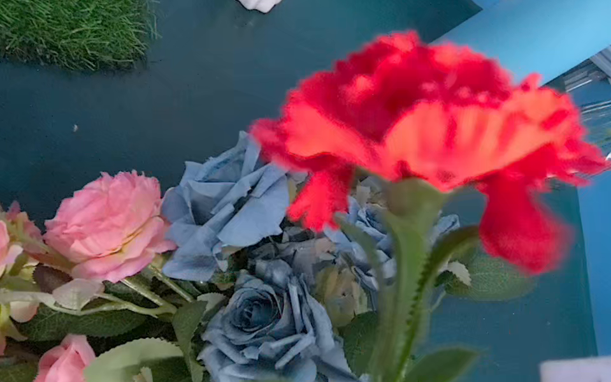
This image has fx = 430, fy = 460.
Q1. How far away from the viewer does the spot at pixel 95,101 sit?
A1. 0.293m

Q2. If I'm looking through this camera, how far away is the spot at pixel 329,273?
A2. 0.237m

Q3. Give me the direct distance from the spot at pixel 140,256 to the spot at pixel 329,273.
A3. 0.100m

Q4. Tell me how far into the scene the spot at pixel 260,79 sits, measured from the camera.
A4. 0.362m

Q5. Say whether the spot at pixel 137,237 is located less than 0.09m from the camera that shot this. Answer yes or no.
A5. no

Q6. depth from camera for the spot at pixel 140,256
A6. 0.232m

